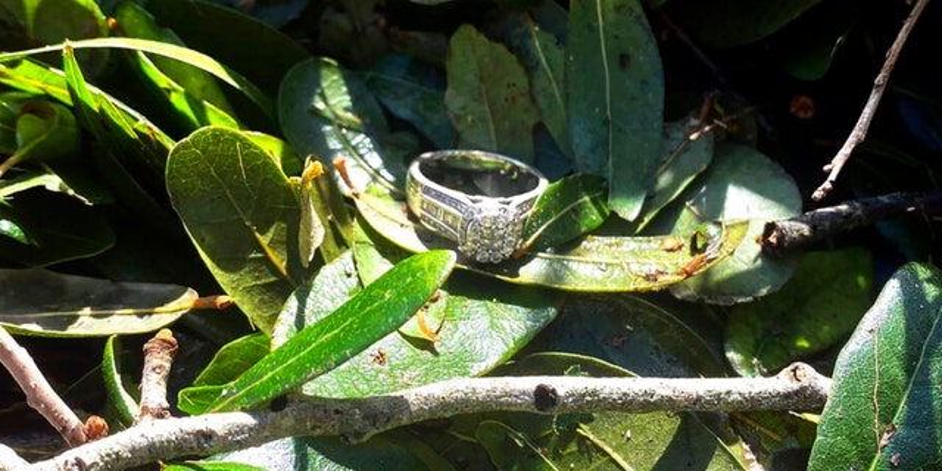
From this photo, how wide is the diamond cluster? Tell me briefly. -> Looks like 0.9 centimeters.
What gripper opening do I need for the silver ring setting? Tell me briefly. -> Maybe 1.9 centimeters.
what is distance of the green leaf at (573, 258) to the camera
Tell me briefly. -> 23.1 centimeters or so.
